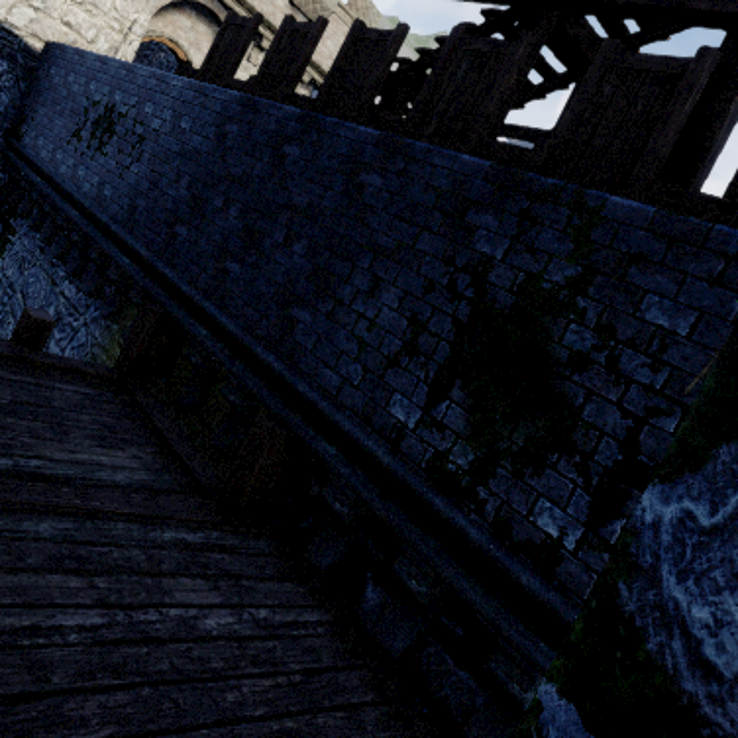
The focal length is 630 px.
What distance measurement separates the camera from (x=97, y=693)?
3.68 metres

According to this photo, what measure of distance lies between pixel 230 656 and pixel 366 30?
24.8ft

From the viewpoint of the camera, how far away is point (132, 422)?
23.8 ft

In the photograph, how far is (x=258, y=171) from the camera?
7.33 meters

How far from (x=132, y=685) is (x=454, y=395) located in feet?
8.89

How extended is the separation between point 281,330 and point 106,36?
13989mm

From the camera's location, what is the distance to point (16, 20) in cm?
1441

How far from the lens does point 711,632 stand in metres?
1.52

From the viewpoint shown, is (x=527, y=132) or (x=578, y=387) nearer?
(x=578, y=387)

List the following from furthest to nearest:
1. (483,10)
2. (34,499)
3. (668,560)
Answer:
(483,10), (34,499), (668,560)

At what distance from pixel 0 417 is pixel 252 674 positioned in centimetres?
343

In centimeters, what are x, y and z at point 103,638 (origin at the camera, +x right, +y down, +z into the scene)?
(-158, 159, 406)

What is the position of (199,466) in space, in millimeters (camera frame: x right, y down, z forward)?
(-1760, 969, 6840)

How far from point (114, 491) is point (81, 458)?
1.79ft

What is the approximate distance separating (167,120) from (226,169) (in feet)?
7.59

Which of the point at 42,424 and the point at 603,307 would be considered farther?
the point at 42,424

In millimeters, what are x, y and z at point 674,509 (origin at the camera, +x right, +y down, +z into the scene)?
(830, 370, 1708)

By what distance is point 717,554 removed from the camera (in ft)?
5.09

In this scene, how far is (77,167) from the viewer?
37.2 ft

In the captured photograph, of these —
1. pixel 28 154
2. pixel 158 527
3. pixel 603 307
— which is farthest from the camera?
pixel 28 154

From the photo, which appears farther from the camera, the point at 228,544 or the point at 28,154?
the point at 28,154

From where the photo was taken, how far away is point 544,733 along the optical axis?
184 cm

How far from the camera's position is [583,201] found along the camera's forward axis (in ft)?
14.3
